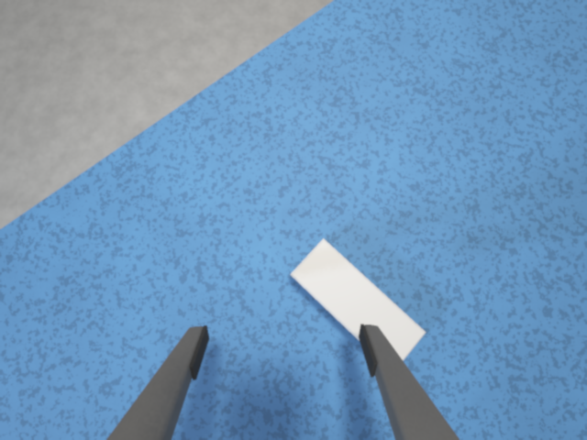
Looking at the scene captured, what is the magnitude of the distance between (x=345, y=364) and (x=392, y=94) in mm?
197

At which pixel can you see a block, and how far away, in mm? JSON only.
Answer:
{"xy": [355, 298], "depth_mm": 156}

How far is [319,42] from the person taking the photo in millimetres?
205

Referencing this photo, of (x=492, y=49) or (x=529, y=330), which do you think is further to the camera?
(x=492, y=49)

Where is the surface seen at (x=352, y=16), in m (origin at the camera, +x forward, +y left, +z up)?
(0.209, -0.048, 0.167)

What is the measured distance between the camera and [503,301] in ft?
0.561

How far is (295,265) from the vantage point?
0.575ft

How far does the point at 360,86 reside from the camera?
0.198m

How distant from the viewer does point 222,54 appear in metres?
0.891

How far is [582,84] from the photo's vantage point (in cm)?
19.8

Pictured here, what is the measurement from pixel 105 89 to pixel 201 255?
101.4 centimetres

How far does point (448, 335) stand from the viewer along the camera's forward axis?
0.549 ft

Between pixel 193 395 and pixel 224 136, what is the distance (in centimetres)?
17.7

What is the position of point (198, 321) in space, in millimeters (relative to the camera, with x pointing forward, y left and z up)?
(169, 63, -67)

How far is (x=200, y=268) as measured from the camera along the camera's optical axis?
175 mm

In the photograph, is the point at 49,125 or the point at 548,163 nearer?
the point at 548,163

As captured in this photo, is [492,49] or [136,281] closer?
[136,281]

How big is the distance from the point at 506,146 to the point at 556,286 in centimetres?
10.3
